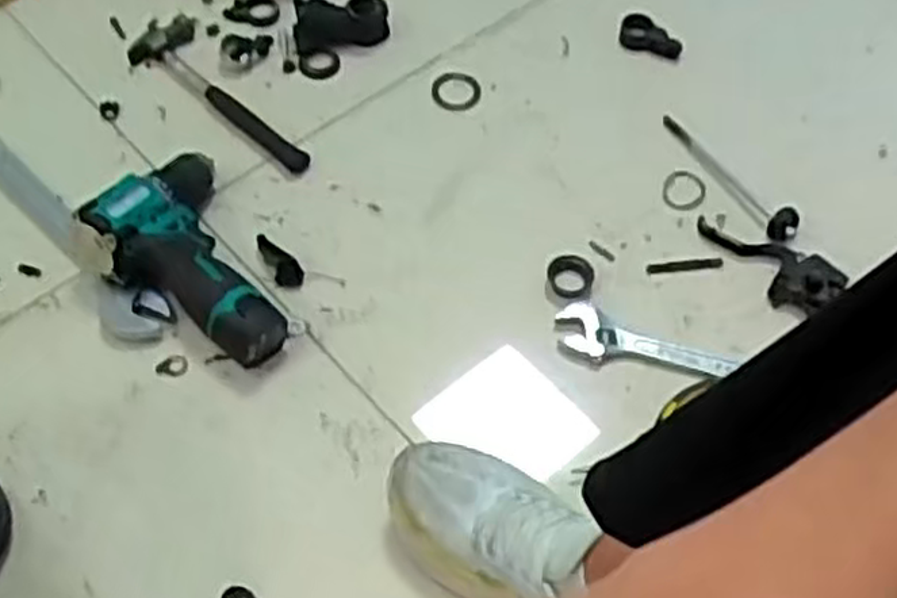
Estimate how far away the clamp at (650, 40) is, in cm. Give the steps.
Edges: (618, 29), (682, 44)
True size ≈ 7.0 cm
Apparent size = √((682 - 618)² + (44 - 29)²) = 66 px
Focal length ≈ 950 px
Depth = focal length × true size / apparent size = 950 × 7.0 / 66 = 100.8 cm
